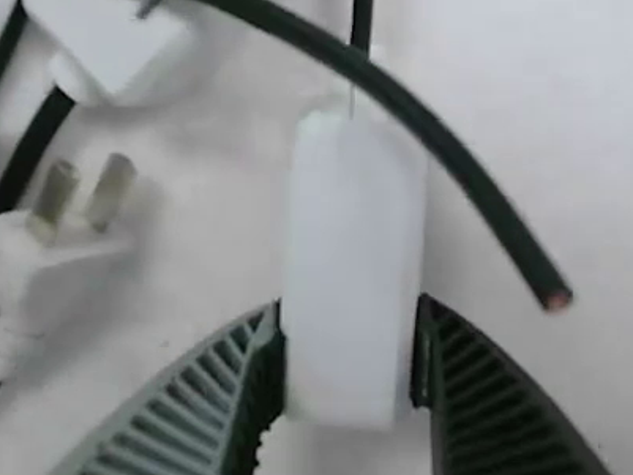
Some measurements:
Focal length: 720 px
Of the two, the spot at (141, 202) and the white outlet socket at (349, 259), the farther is the spot at (141, 202).
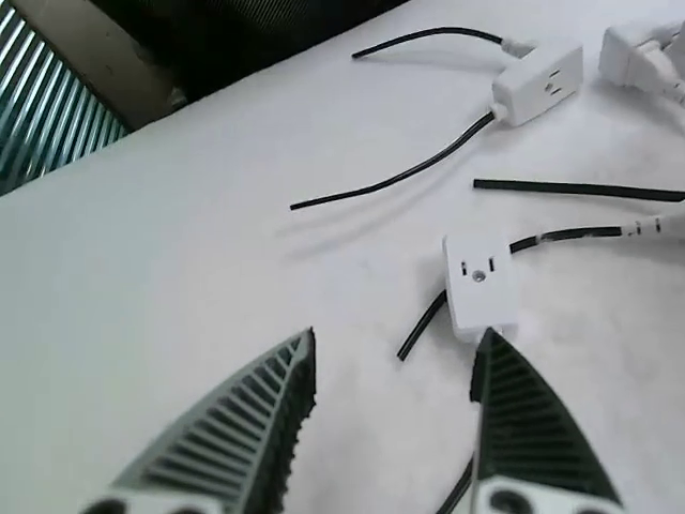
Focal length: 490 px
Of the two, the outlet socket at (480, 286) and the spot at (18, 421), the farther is the spot at (18, 421).
